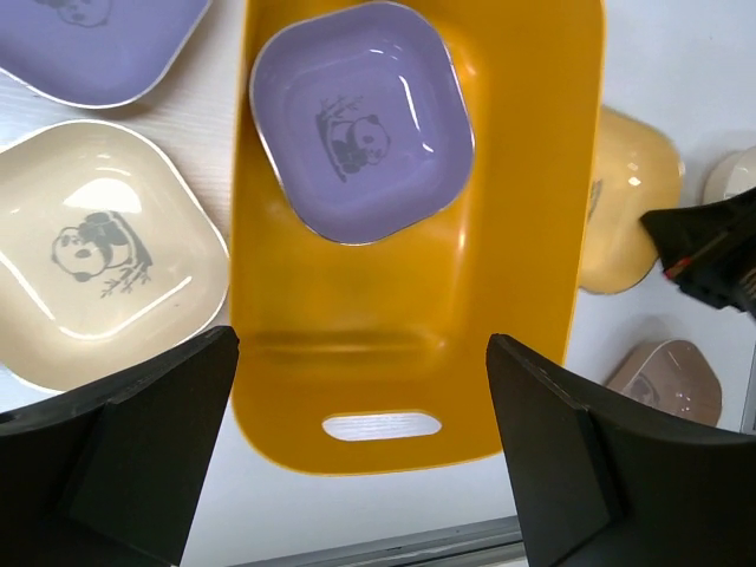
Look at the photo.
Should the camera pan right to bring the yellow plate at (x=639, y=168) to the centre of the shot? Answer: yes
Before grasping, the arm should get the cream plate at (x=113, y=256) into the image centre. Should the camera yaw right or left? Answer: left
